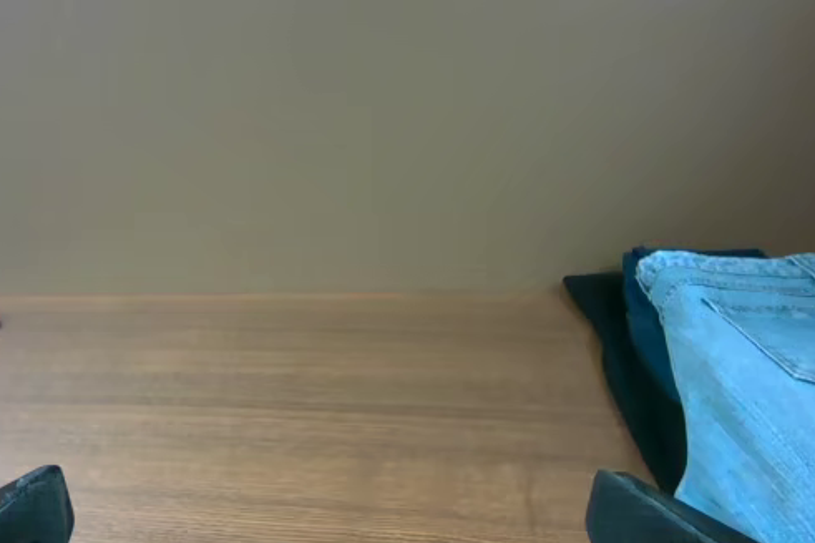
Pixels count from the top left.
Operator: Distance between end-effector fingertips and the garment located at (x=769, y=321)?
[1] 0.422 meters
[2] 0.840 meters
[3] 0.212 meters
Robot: 1
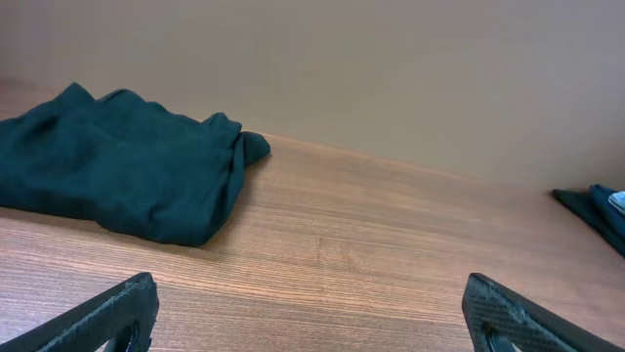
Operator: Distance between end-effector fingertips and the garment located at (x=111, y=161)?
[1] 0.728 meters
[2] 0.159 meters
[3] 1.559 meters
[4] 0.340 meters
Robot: 4
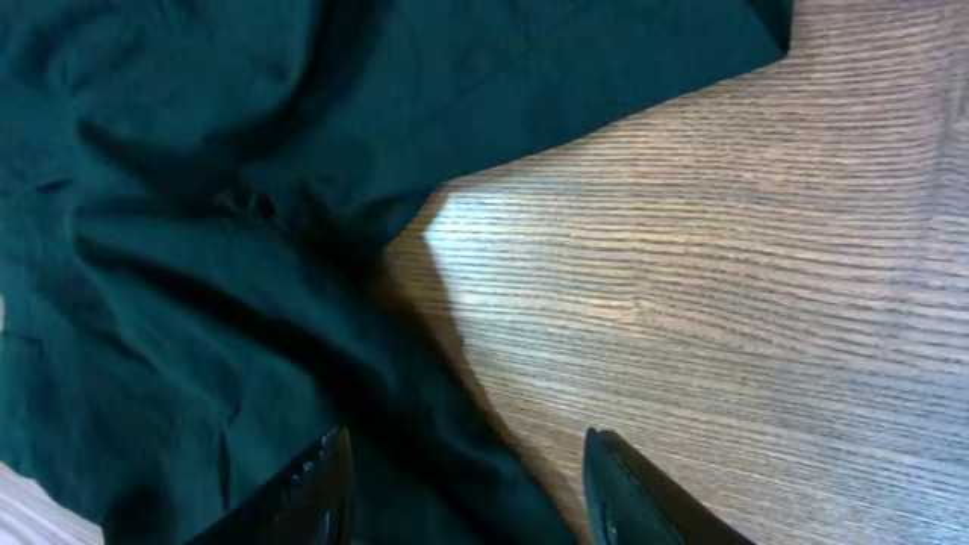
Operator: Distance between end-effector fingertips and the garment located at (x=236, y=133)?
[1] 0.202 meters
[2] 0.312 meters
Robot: 1
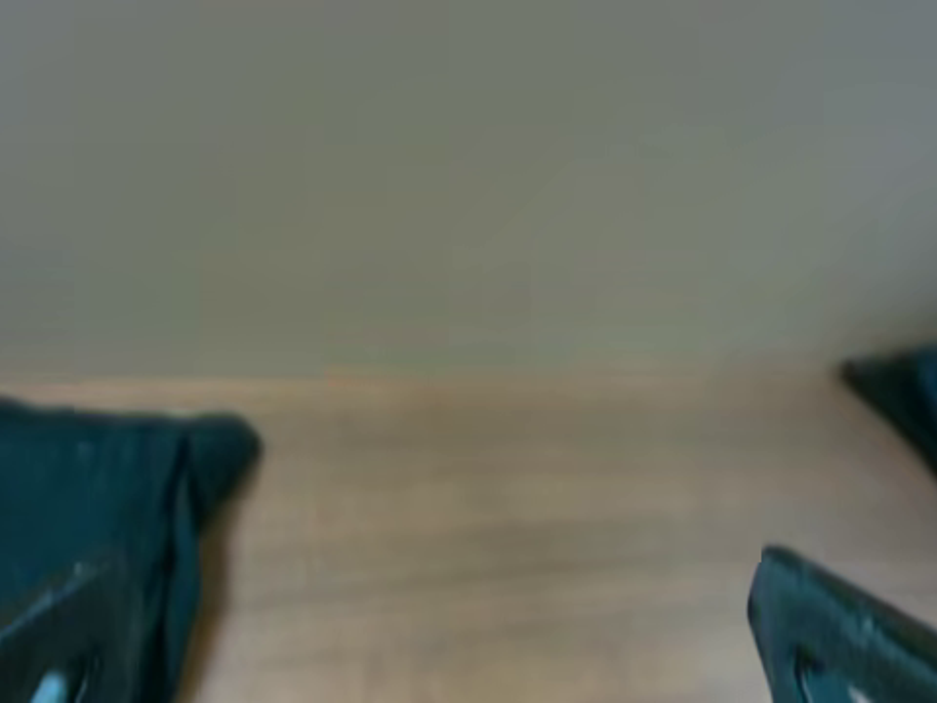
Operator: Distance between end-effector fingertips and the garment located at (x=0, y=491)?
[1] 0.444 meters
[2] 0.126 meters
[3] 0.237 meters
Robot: 1
